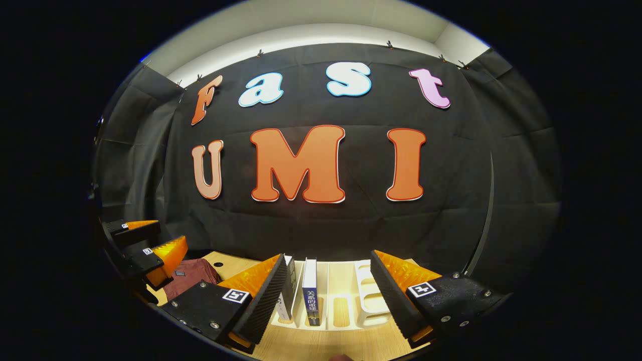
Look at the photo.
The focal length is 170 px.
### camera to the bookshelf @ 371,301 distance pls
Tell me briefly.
It's about 29.9cm away.

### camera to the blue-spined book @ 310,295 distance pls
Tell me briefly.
It's about 25.5cm away.

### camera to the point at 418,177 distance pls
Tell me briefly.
It's about 52.0cm away.

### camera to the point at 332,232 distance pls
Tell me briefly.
It's about 59.6cm away.

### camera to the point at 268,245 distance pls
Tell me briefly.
It's about 64.4cm away.

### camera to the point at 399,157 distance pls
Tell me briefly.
It's about 51.7cm away.

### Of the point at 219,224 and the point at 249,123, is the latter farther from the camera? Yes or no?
no

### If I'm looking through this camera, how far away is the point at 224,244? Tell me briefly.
The point at 224,244 sits about 67.9cm away.

